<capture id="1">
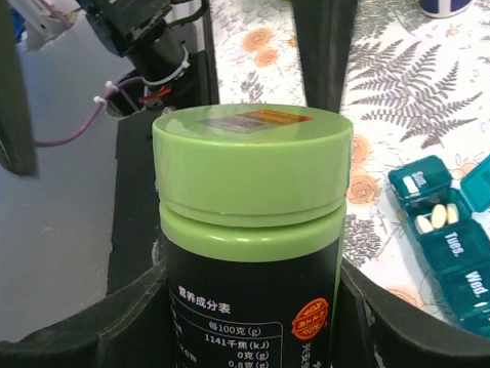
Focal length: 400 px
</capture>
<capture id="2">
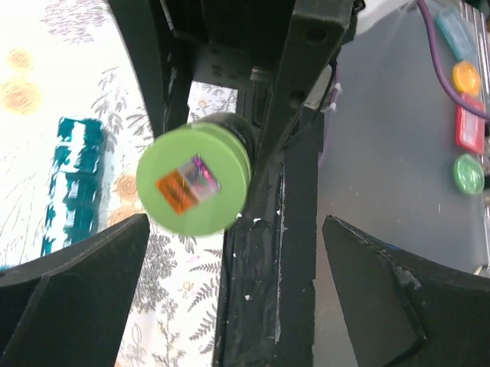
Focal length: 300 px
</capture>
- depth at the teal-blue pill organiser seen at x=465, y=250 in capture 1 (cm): 24.5
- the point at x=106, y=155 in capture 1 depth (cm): 48.7
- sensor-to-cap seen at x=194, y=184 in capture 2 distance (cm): 12.8
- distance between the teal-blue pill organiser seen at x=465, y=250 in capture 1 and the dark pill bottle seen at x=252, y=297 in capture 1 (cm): 20.7
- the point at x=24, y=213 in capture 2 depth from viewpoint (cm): 28.5
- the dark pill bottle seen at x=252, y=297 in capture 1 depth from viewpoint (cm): 9.1
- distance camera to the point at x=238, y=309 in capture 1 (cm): 9.2
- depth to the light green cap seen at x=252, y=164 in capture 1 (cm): 8.0
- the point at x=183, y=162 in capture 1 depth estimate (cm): 8.5
